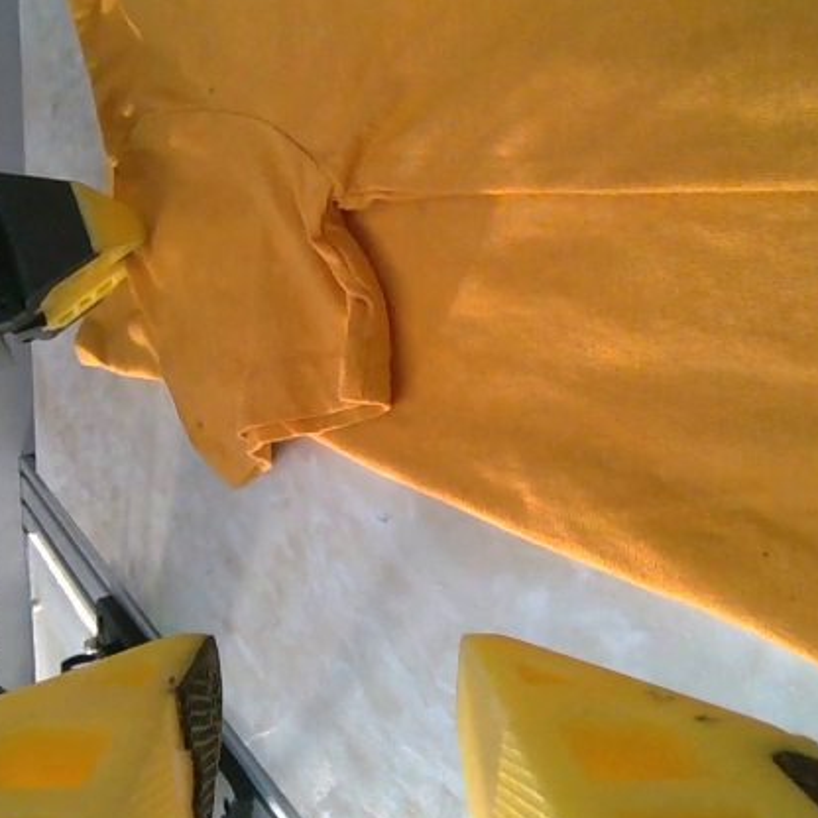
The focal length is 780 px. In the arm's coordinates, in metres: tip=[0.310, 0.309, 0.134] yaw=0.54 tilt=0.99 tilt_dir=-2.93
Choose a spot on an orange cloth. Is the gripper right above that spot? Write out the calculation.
Orange cloth: pixel (600, 170)
Where the gripper would land: (796, 491)
Offset right in the image ≈ -0.051 m
Offset up in the image ≈ 0.068 m
Image right, in the arm's axes = (cos(yaw), sin(yaw)) = (cos(0.54), sin(0.54)) = (0.858, 0.514)
Image up, in the arm's axes = (-sin(yaw), cos(yaw)) = (-0.514, 0.858)
Move = offset right × image right + offset up × image up = -0.051 × (0.858, 0.514) + 0.068 × (-0.514, 0.858) = (-0.079, 0.032) m
Target = tip + move = (0.310, 0.309) + (-0.079, 0.032) = (0.231, 0.341) m
Distance to move = √((-0.079)² + 0.032²) = 0.085 m
Lined up (within 0.02 m)? 0.085 ≥ 0.02, so no
